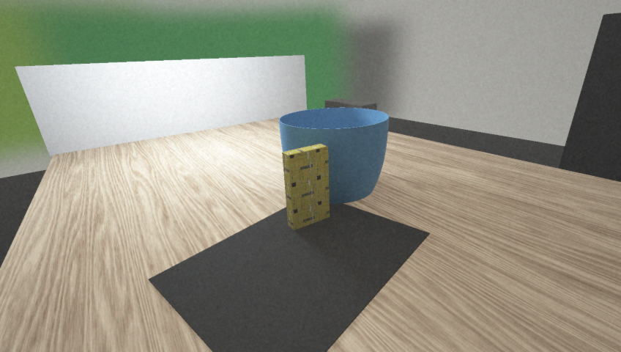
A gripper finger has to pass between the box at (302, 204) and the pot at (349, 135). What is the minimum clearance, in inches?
0.6 in
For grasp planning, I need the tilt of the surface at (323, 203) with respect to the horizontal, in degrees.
90°
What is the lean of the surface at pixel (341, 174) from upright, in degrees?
8°
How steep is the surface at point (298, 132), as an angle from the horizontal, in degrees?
90°
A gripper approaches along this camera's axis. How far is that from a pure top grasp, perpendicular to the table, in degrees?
68°
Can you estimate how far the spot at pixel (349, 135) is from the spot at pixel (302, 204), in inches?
6.5 in
